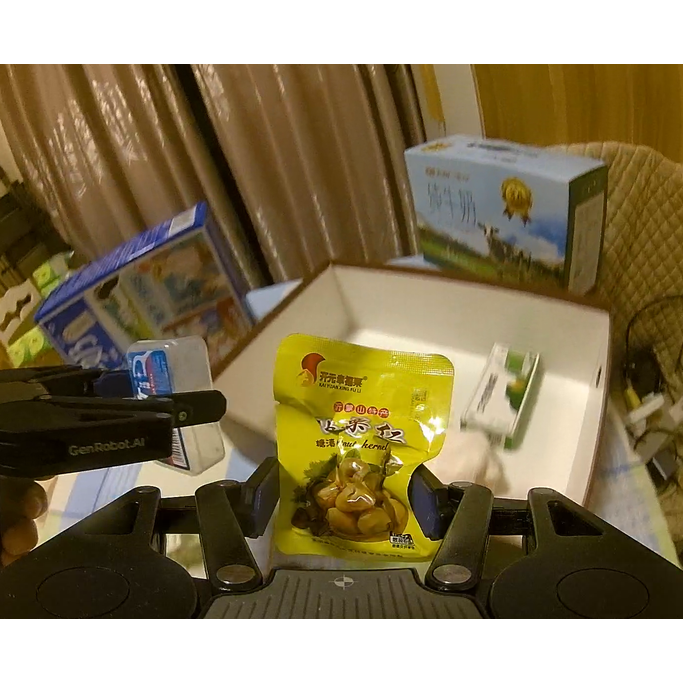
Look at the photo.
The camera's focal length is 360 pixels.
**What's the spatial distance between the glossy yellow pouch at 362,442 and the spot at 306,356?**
roughly 4.0 centimeters

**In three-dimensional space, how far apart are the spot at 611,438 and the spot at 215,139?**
roughly 158.3 centimeters

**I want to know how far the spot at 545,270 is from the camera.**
roughly 40.9 centimeters

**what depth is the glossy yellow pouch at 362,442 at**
roughly 13.9 centimeters

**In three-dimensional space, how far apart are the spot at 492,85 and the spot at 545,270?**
roughly 32.4 centimeters

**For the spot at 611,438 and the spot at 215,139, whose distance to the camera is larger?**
the spot at 215,139

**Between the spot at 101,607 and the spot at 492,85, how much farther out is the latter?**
roughly 41.2 centimeters

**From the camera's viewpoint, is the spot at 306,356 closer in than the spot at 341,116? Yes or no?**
yes

